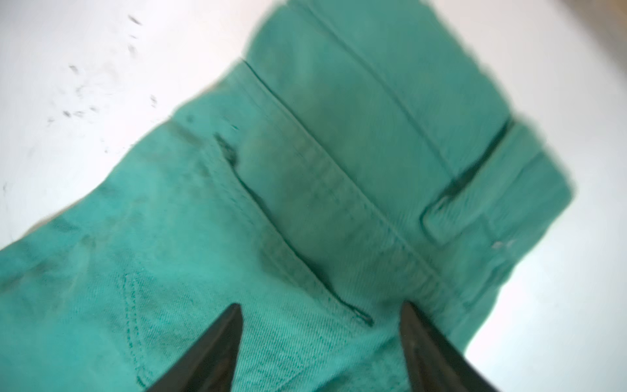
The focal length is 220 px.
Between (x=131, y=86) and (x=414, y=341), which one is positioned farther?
(x=131, y=86)

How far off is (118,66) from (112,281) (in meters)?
0.16

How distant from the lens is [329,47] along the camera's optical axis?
122 millimetres

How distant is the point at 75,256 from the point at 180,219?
105 mm

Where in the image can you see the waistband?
[391, 118]

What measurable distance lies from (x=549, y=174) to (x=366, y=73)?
106mm

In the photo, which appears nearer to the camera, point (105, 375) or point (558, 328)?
point (558, 328)

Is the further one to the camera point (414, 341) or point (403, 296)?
point (403, 296)

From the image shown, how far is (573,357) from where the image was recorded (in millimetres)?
116

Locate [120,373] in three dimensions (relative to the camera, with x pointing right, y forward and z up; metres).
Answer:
(-0.133, 0.146, -0.114)

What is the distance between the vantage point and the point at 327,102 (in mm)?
123

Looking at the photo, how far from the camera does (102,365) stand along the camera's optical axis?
0.15m

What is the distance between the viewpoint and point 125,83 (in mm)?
178

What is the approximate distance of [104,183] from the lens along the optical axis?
172 millimetres

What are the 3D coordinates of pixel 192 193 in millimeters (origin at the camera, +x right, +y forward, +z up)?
(-79, 137, -1)

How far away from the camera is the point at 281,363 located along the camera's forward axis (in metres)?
0.13

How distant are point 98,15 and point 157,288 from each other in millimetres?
220

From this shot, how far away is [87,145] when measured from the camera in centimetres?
18.2
